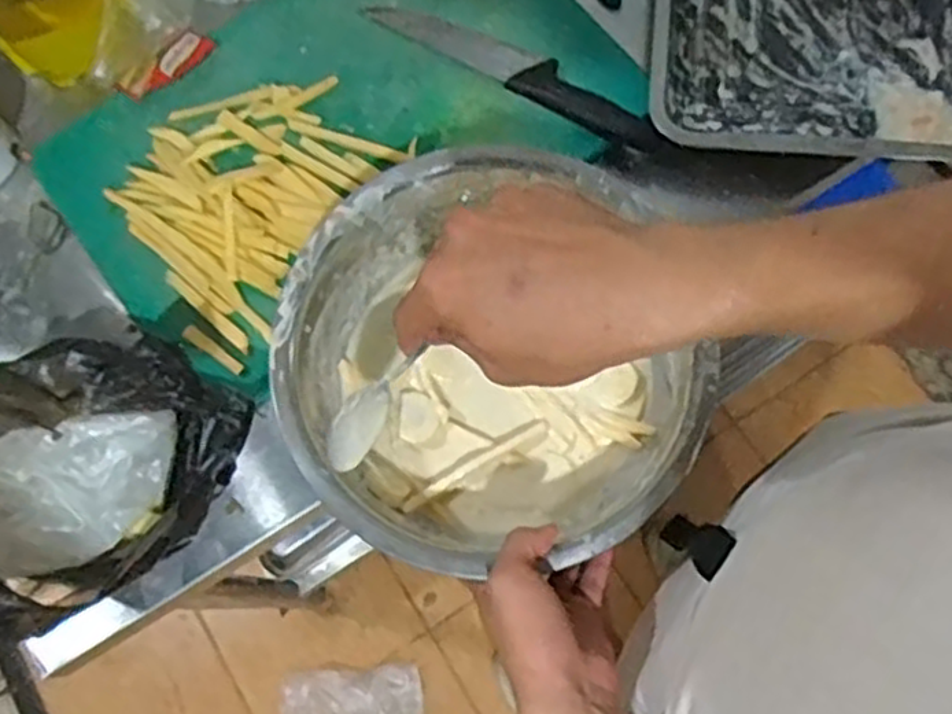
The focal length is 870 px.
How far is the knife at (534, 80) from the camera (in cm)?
70.3
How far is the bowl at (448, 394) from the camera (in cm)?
58.8
